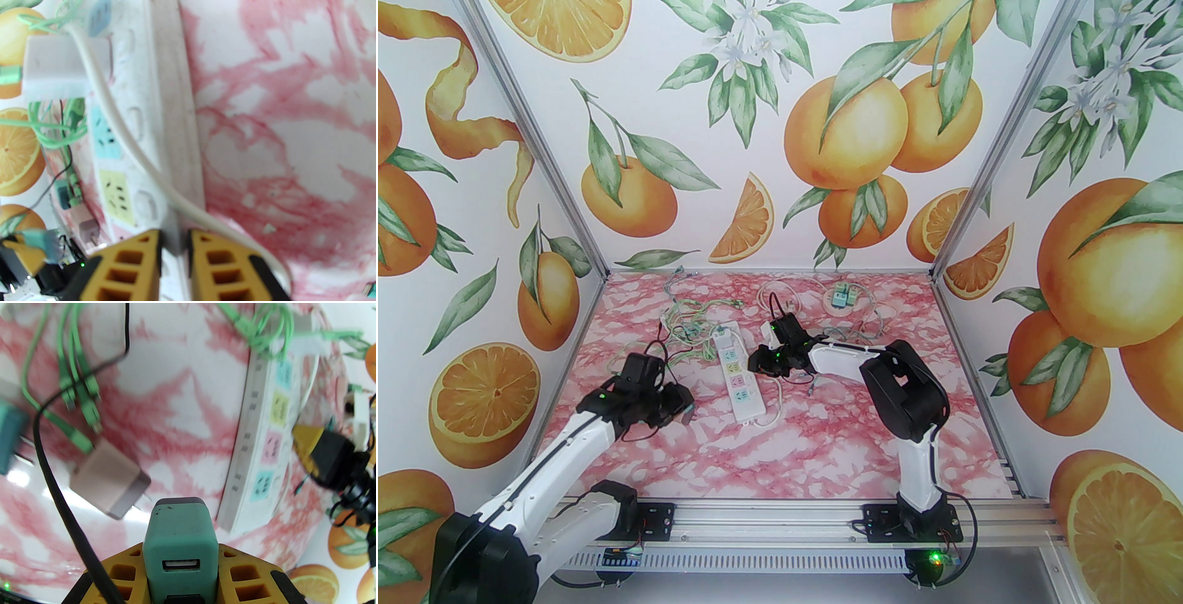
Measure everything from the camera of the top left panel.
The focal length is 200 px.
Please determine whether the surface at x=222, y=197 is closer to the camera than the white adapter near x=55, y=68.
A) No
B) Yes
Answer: A) No
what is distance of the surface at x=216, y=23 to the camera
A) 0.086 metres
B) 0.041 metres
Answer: A) 0.086 metres
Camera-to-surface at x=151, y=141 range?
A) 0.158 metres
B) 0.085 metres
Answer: B) 0.085 metres
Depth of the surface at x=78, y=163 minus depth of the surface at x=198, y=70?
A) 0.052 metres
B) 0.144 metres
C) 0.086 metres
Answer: B) 0.144 metres
